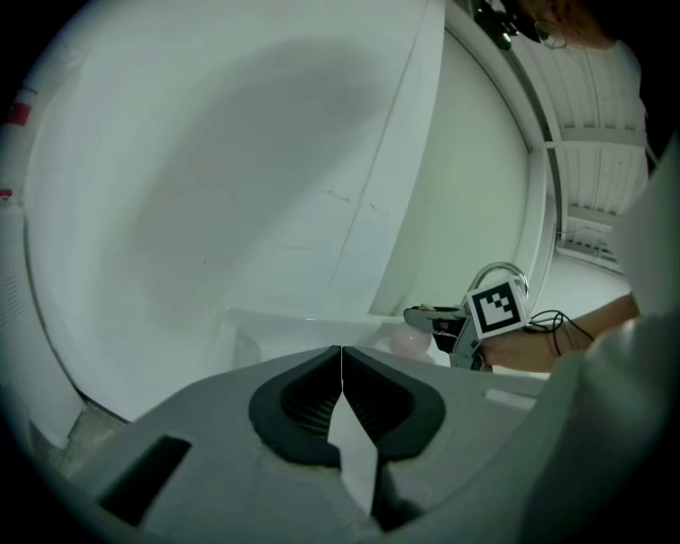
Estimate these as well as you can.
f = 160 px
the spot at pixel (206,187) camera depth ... 6.6 inches
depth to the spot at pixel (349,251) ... 10.3 inches
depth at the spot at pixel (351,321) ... 11.4 inches
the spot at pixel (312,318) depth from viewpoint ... 10.3 inches
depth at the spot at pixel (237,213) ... 7.6 inches
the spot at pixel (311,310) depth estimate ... 10.7 inches
